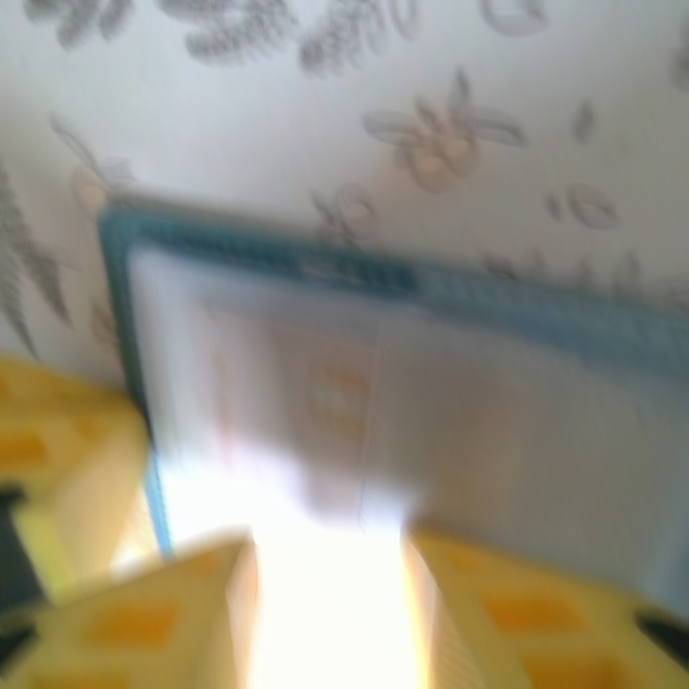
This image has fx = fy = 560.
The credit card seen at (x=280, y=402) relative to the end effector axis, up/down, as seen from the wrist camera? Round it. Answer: That's 2 cm up, gripper frame.
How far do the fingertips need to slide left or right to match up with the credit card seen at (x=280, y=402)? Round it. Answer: Should be 1 cm left.
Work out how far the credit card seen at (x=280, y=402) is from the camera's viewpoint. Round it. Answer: Close to 10 cm.
